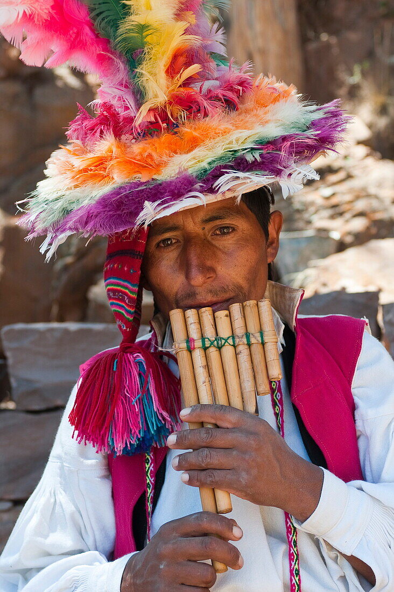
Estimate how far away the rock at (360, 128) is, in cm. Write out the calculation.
Edges: (356, 116), (356, 144)
Actual size ≈ 29.0 cm
Size in pixels = 144 - 116 = 28 px
Focal length ≈ 620 px
Distance = focal length * actual size / size in pixels = 620 * 29.0 / 28 = 642.1 cm
